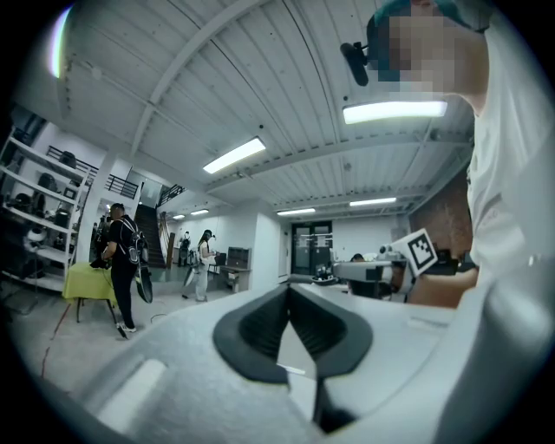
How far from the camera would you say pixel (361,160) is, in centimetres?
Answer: Close to 224.1 centimetres.
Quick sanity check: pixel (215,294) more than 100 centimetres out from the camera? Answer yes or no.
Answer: yes
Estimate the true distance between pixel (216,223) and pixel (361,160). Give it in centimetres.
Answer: approx 487.4 centimetres
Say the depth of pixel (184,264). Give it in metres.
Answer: That's 4.455 metres.
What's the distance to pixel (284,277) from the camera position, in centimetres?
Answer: Maybe 490.0 centimetres.
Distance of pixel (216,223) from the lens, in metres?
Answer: The depth is 4.630 metres.
